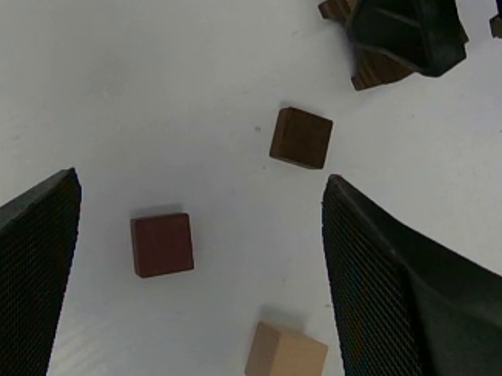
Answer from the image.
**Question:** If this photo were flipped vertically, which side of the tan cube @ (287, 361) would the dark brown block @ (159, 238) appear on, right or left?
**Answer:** Left

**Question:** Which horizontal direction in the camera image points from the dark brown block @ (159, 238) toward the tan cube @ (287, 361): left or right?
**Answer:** Right

